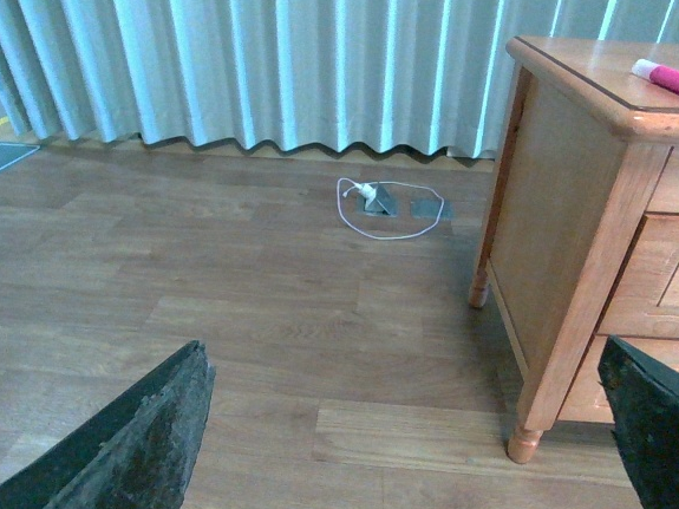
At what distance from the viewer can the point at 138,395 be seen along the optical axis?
0.079 meters

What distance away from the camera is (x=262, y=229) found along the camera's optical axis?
1.216 m

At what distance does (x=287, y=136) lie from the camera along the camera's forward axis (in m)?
1.591

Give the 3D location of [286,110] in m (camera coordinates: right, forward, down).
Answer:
(-0.171, 1.542, -0.466)

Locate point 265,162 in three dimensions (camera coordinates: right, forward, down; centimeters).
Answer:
(-24.8, 159.1, -30.7)

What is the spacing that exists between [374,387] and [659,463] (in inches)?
29.06

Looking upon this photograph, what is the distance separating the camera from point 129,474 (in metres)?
0.070

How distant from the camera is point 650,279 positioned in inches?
18.36

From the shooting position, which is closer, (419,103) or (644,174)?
(644,174)

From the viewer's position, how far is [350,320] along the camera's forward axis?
3.080 feet

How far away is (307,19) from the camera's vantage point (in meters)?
1.415

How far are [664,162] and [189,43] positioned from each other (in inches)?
55.90

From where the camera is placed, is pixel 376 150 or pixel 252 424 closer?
pixel 252 424

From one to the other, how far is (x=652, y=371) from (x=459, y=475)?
25.54 inches

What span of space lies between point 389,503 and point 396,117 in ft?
4.031

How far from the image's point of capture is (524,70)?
0.681 m

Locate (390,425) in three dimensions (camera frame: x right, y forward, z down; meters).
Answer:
(0.079, 0.725, 0.267)

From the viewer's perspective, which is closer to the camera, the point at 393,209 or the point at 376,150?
the point at 393,209

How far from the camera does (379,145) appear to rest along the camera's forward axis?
1.582 m

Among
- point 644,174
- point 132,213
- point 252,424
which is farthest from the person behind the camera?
point 132,213

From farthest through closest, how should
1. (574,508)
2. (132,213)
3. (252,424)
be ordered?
(132,213)
(252,424)
(574,508)

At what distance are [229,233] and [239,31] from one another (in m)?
0.660

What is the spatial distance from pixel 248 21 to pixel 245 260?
78.5cm
